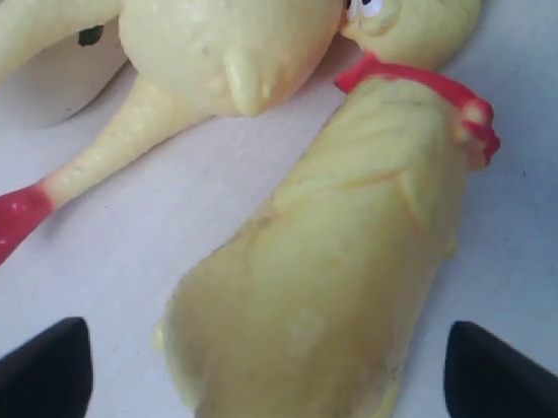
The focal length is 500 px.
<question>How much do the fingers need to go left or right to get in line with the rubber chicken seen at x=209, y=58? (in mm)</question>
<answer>20 mm left.</answer>
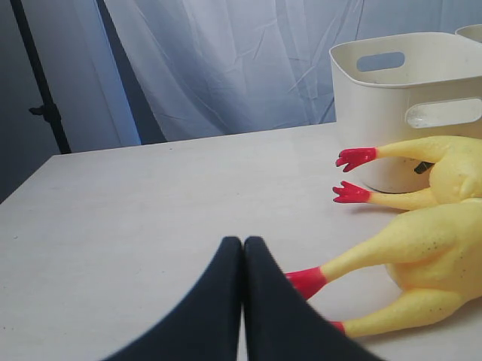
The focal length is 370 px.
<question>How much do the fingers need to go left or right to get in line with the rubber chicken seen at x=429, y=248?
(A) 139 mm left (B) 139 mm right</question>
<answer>(B) 139 mm right</answer>
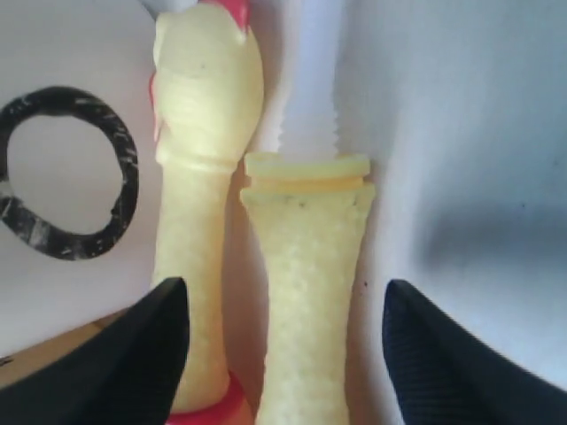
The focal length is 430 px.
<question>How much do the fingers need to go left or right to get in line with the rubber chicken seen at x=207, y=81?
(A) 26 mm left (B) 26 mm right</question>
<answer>(A) 26 mm left</answer>
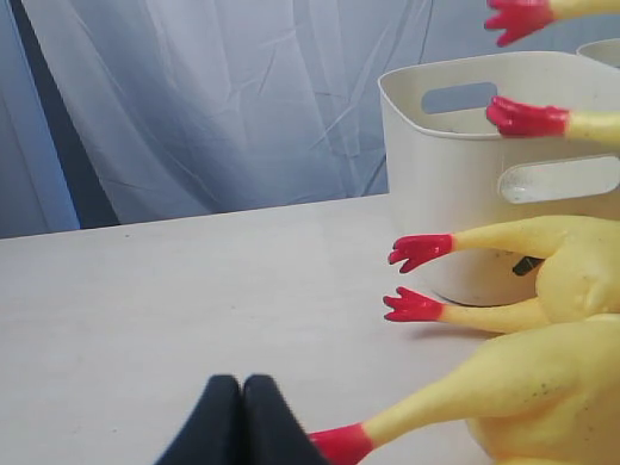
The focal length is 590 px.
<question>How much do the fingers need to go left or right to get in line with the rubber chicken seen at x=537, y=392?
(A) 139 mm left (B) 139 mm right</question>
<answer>(B) 139 mm right</answer>
